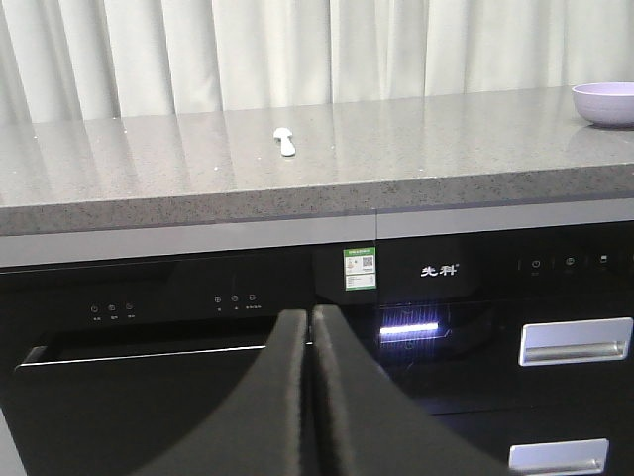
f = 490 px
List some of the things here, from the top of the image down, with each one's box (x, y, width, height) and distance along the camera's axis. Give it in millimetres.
lavender bowl: [573, 82, 61, 46]; 743 mm
white handle: [518, 317, 116, 50]; 740 mm
white handle: [508, 438, 101, 38]; 829 mm

